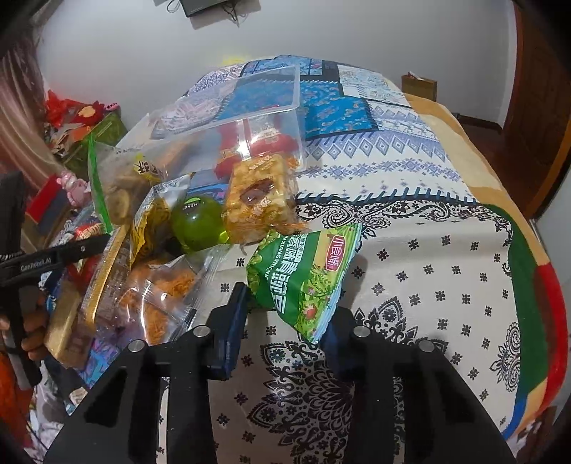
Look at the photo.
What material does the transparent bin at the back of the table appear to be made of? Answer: The transparent bin appears to be made of clear plastic.
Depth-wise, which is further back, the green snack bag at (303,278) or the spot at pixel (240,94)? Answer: The spot at pixel (240,94).
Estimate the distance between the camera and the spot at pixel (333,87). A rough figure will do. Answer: 0.30 m.
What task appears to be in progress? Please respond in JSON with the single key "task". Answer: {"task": "picking up a packaged item from a table with a gripper, possibly to place it in a clear bin"}
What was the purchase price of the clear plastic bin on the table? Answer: The purchase price of the bin cannot be determined from the photo.
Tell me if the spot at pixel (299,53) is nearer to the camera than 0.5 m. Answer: No.
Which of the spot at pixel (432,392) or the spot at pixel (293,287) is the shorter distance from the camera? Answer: The spot at pixel (432,392).
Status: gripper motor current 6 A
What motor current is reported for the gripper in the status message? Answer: The reported gripper motor current is 6 A.
